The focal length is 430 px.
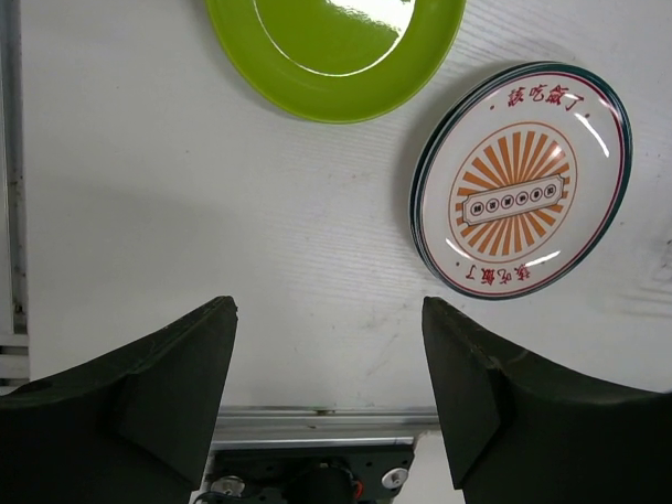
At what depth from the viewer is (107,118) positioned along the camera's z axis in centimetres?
25.2

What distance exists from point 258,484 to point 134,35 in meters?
0.383

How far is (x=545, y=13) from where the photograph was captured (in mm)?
287

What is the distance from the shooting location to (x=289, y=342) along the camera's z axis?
34.9 cm

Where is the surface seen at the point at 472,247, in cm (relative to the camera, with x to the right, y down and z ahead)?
(10.8, -0.3, 34.0)

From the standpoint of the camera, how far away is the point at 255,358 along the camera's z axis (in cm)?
34.7

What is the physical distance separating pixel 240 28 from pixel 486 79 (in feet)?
0.515

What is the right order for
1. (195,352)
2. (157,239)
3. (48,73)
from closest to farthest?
(195,352) → (48,73) → (157,239)

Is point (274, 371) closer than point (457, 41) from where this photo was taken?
No

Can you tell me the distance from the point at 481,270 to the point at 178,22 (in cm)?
27.2

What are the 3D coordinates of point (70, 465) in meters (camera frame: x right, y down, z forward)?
(-0.039, 0.031, 0.062)

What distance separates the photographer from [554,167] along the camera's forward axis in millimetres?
328

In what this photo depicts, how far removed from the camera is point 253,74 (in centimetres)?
24.8

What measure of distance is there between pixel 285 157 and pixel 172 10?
0.102 meters

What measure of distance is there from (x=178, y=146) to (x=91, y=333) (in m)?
0.149

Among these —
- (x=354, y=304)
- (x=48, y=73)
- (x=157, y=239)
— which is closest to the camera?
(x=48, y=73)

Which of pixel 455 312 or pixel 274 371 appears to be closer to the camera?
pixel 455 312

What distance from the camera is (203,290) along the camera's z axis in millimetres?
311

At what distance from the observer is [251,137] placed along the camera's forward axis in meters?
0.275

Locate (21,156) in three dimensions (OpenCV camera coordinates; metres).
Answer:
(-0.182, -0.056, 0.252)

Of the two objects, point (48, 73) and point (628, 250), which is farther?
point (628, 250)

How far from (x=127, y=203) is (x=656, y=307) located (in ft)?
1.661

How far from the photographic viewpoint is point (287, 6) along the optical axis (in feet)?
0.809
